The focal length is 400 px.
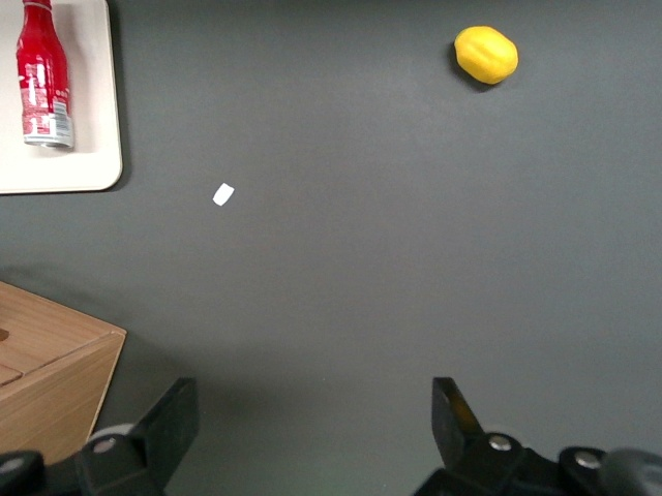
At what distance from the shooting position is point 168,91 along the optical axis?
52.7cm

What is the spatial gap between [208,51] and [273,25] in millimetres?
92

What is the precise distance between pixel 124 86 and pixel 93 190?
147 mm

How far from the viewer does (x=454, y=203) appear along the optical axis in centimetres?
53.9

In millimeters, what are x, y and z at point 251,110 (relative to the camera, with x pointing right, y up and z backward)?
(-111, 185, -528)

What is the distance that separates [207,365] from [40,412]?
0.193 metres

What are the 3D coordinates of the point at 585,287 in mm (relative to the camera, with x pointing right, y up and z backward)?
(348, -55, -550)

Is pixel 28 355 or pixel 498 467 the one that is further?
pixel 28 355

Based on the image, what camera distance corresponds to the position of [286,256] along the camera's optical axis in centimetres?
54.7

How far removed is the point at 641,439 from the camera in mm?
571

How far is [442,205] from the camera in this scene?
21.23 inches

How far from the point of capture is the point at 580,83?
1.717 feet

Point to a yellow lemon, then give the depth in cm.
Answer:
[486, 54], 48.4 cm

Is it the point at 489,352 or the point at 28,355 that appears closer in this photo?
the point at 28,355

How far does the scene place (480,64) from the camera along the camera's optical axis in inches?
19.33

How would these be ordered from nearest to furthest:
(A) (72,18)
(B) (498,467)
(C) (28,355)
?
1. (B) (498,467)
2. (C) (28,355)
3. (A) (72,18)

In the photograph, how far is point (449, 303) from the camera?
55.2 cm

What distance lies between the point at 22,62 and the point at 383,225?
496mm
